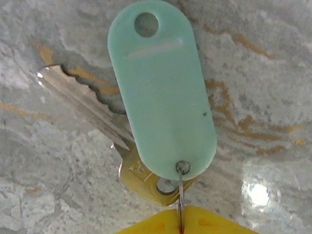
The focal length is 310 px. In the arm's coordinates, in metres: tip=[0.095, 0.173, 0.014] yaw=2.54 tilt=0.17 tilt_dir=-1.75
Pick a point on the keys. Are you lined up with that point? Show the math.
Keys: at (161, 97)
Going straight down, the gripper lands at: (182, 216)
Error right in the picture ≈ -0.006 m
Error up in the picture ≈ 0.040 m
Picture right, in the arm's axes = (cos(yaw), sin(yaw)) = (cos(2.54), sin(2.54)) = (-0.824, 0.566)
Picture up, in the arm's axes = (-sin(yaw), cos(yaw)) = (-0.566, -0.824)
Move = error right × picture right + error up × picture up = -0.006 × (-0.824, 0.566) + 0.040 × (-0.566, -0.824) = (-0.018, -0.036) m
Target = tip + move = (0.095, 0.173) + (-0.018, -0.036) = (0.077, 0.137) m
Distance to move = √((-0.018)² + (-0.036)²) = 0.040 m
Lined up (within 0.02 m)? 0.040 ≥ 0.02, so no
